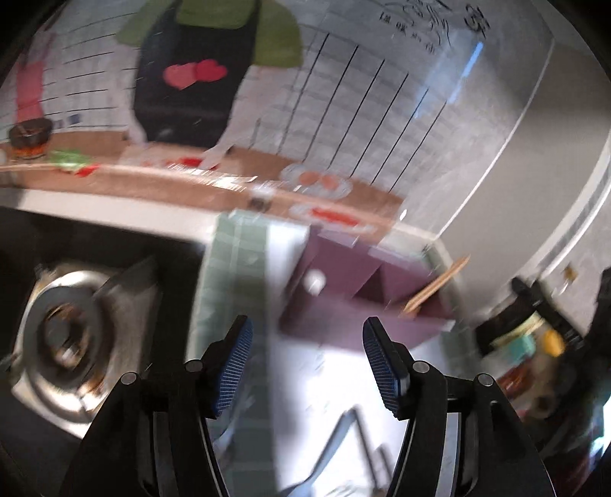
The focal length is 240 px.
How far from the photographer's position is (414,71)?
0.224m

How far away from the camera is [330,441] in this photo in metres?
0.196

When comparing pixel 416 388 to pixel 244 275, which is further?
pixel 244 275

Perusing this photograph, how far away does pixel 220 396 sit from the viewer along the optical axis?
66 millimetres

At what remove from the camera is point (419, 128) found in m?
0.294

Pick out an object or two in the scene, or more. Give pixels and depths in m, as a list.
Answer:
- white worktop (329, 366): 0.262 m

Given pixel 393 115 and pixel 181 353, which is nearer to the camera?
pixel 181 353

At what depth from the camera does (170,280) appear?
252mm

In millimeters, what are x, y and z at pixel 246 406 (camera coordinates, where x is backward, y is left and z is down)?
(-196, 60, 147)

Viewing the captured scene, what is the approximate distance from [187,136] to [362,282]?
31.4 cm

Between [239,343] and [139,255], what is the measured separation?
254 millimetres

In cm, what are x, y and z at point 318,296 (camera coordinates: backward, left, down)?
(-19.8, -1.0, 3.2)

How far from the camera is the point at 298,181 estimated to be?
356 mm

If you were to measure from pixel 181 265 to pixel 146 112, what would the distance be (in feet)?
0.754

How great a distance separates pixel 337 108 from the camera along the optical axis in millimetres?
271

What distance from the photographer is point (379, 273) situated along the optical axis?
0.879ft

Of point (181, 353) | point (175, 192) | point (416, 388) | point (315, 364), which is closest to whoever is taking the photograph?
point (416, 388)

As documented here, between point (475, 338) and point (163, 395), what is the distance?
0.546m
